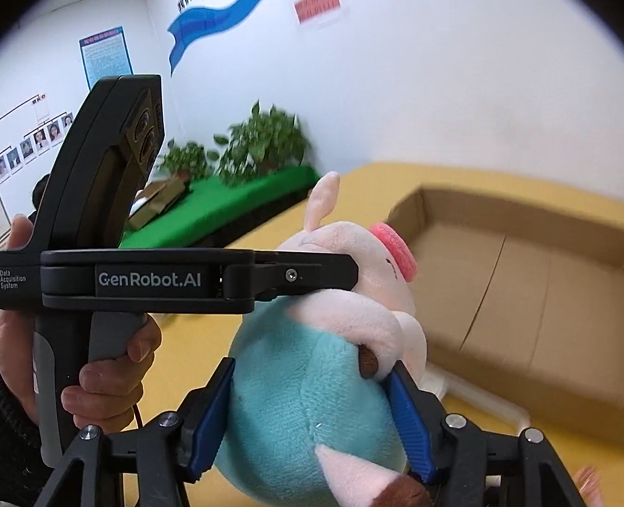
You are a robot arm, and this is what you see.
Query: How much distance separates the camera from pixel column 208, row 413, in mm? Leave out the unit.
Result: 75
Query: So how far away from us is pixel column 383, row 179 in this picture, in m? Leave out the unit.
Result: 0.880
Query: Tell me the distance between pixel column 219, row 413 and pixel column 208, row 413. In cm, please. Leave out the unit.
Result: 1.0
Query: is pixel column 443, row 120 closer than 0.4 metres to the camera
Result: No.
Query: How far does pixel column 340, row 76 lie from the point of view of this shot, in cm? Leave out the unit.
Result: 99.0
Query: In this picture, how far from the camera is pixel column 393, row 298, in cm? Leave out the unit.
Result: 13.1
